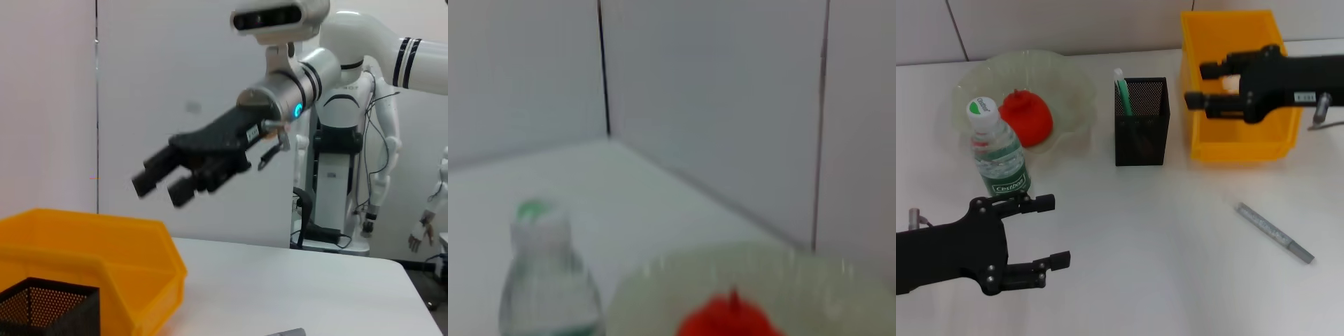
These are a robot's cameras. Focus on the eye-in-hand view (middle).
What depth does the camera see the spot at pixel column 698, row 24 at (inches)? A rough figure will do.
28 inches
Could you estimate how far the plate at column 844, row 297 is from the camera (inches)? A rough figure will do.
21 inches
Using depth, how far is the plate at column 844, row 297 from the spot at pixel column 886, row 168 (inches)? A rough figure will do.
4 inches
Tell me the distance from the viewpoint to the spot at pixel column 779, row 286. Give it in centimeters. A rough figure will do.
56 centimeters
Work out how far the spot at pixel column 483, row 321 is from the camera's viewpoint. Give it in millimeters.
580 millimeters
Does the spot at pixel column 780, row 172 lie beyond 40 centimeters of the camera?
yes
